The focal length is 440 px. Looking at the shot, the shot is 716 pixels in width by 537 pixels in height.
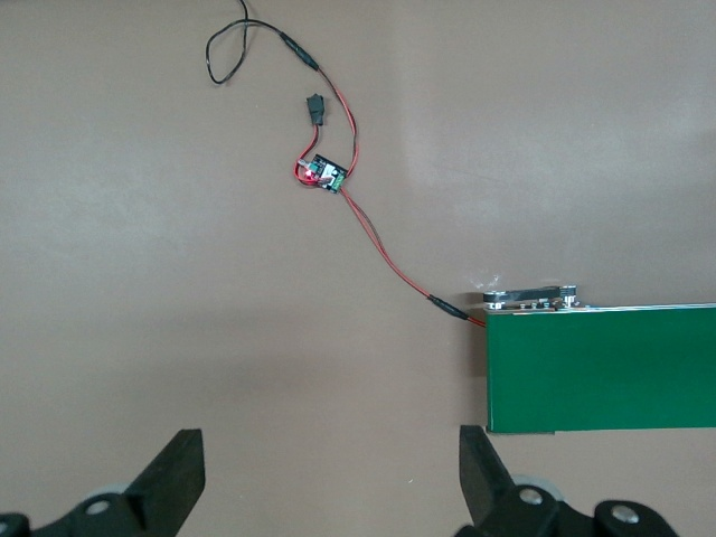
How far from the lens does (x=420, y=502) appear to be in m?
0.62

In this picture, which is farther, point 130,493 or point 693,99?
point 693,99

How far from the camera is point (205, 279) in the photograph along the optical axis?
0.61 meters

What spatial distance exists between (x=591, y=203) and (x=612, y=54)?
0.19m

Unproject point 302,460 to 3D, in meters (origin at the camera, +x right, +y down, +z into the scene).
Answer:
(-0.085, 0.270, 0.623)

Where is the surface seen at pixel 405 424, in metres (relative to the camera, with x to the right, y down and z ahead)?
(0.062, 0.214, 0.612)

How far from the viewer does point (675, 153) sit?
1.845 feet

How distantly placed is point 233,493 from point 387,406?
26.4 cm

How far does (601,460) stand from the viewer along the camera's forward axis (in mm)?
603

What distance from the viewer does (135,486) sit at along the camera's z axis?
0.12 metres

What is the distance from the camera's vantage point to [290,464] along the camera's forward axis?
625 millimetres

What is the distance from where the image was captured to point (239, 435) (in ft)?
2.05

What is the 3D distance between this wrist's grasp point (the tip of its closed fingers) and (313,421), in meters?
0.48

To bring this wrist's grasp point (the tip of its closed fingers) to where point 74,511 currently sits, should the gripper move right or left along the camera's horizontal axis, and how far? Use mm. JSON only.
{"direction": "left", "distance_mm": 58}

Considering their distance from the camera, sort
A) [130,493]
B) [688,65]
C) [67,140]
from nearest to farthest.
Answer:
1. [130,493]
2. [688,65]
3. [67,140]

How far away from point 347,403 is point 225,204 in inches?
12.84

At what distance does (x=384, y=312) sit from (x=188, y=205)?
30.9cm

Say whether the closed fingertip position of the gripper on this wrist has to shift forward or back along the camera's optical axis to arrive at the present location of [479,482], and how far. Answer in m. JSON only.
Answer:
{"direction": "back", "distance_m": 0.041}

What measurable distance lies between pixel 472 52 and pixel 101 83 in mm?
504

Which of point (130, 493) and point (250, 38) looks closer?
point (130, 493)

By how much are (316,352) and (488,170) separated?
0.34m

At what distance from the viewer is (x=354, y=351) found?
606 mm

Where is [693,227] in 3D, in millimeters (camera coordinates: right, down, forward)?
(439, -61, 569)

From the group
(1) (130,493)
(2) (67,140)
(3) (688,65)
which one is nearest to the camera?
(1) (130,493)

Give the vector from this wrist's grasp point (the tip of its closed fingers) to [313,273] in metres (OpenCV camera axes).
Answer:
(-0.056, -0.062, 0.435)

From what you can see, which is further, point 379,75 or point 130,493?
point 379,75

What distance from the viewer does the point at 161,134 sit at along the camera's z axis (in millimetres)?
592
